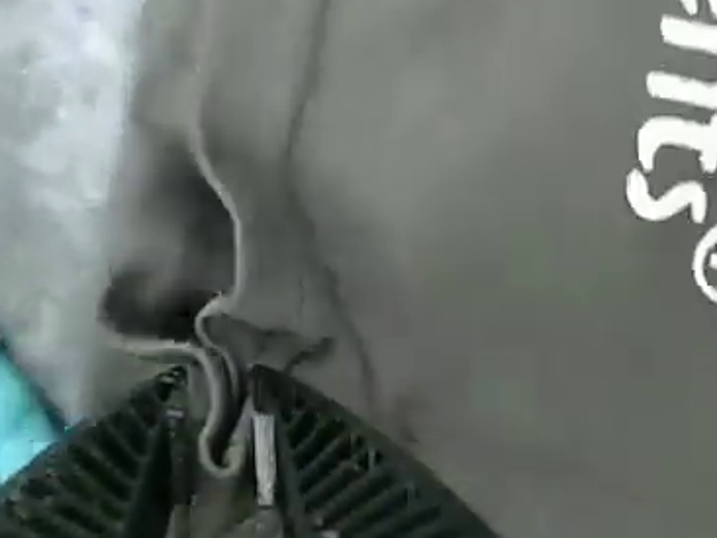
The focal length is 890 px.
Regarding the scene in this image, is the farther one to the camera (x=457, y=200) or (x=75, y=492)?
(x=457, y=200)

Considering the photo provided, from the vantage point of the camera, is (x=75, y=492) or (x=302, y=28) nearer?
(x=75, y=492)

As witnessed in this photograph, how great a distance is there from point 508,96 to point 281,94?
1.42 inches

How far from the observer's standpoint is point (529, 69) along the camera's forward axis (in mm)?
144

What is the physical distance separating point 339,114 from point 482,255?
0.106 ft

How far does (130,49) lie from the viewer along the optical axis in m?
0.147

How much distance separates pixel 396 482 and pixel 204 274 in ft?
0.177

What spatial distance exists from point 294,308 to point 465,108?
4.2 centimetres

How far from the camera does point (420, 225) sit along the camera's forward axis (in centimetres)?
14.4

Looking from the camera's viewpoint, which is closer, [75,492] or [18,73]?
[75,492]

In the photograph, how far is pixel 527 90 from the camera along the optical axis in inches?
5.68

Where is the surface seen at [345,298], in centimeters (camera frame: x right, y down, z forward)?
(-0.2, 0.5, 14.8)

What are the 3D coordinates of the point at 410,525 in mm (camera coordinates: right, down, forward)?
(5, 27, 97)

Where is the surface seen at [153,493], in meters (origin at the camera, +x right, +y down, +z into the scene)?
(-0.025, 0.027, 0.107)

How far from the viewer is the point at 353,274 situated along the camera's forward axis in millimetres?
146

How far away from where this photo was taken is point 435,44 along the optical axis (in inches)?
5.61

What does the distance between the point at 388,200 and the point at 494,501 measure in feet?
0.177

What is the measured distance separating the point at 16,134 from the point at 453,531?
0.328 ft

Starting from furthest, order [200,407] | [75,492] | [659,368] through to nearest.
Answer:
[659,368], [200,407], [75,492]

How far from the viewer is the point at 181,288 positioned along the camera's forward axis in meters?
0.143

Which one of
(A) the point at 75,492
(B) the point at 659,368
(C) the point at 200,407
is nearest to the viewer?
(A) the point at 75,492

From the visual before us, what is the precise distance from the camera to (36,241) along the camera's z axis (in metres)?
0.151

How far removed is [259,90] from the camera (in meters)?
0.139
